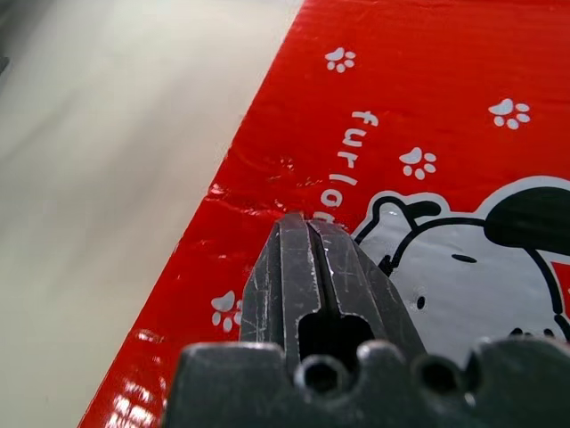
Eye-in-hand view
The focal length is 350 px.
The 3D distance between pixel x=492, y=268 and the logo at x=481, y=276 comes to 0.4 cm.
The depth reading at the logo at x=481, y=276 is 9.8 cm.
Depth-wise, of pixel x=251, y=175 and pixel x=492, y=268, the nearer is pixel x=492, y=268.
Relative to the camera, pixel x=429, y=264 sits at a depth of 10.3 cm.
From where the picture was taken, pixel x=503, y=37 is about 12.3 cm away.
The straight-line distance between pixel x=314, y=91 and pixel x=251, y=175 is 4.0 cm.
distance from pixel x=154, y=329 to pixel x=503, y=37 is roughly 15.4 cm
